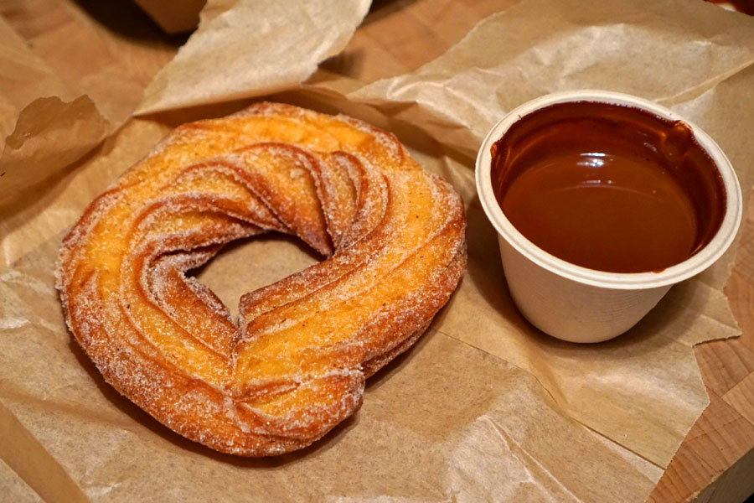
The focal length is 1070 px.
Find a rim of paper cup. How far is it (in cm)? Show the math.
Location: (603, 276)
Edges: (477, 165), (736, 230)
Apparent size = sqrt((736 - 477)**2 + (230 - 165)**2) = 267 px
Physical size ~ 7.2 cm
Depth = focal length * physical size / apparent size = 1070 * 7.2 / 267 = 28.9 cm
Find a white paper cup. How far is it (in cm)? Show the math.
Location: (584, 287)
Edges: (516, 302), (725, 156)
Apparent size = sqrt((725 - 516)**2 + (302 - 156)**2) = 255 px
Physical size ~ 7.0 cm
Depth = focal length * physical size / apparent size = 1070 * 7.0 / 255 = 29.4 cm
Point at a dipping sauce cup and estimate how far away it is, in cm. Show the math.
Location: (601, 209)
Edges: (493, 224), (740, 189)
Apparent size = sqrt((740 - 493)**2 + (224 - 189)**2) = 249 px
Physical size ~ 7.0 cm
Depth = focal length * physical size / apparent size = 1070 * 7.0 / 249 = 30.1 cm
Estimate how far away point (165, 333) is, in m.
0.296
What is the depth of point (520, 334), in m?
0.315
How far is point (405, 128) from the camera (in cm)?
35.7
